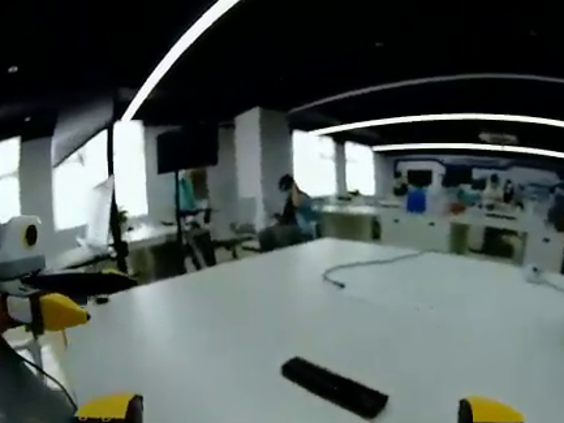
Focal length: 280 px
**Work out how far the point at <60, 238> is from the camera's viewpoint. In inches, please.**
108.7 inches, roughly.

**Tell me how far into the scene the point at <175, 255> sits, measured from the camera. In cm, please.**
Maybe 237.7 centimeters.

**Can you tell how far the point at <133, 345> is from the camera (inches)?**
Around 15.8 inches.

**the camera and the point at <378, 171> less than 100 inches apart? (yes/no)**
no

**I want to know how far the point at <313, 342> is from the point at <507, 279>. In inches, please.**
About 25.9 inches.

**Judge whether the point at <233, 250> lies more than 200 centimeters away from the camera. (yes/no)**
yes

